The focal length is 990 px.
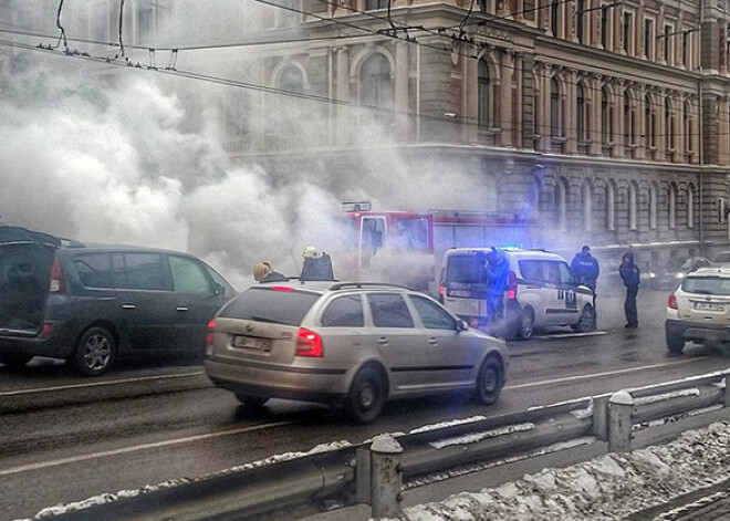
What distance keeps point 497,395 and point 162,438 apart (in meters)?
4.25

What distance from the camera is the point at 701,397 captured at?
359 inches

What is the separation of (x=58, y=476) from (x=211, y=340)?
2.86 metres

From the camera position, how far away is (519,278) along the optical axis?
18.9 meters

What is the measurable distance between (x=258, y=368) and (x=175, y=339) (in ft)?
13.7

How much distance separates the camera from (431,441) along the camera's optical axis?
6129 millimetres

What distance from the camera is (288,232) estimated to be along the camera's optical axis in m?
26.4

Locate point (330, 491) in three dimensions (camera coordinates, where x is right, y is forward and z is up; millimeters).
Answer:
(-188, 5355, -1249)

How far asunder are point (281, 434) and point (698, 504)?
384 centimetres

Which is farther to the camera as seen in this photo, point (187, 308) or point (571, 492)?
point (187, 308)

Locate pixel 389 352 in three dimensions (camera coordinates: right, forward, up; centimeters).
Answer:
(25, 1004, -93)

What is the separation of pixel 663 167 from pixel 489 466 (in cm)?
5065

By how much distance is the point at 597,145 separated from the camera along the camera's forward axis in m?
48.7

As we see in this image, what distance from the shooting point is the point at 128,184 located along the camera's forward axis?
24.0 metres

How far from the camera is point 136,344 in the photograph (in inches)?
512

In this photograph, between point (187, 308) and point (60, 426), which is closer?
point (60, 426)

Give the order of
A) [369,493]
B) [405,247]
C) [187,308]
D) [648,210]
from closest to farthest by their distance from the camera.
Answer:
[369,493] → [187,308] → [405,247] → [648,210]

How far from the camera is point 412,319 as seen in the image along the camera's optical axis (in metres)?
10.5

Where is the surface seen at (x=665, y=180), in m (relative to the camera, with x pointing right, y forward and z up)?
(16.66, 54.97, 4.42)

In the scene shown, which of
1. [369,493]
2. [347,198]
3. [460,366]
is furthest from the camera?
[347,198]

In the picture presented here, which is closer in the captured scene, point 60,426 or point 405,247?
point 60,426

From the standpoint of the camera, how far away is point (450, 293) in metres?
19.3

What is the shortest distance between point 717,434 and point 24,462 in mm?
6046
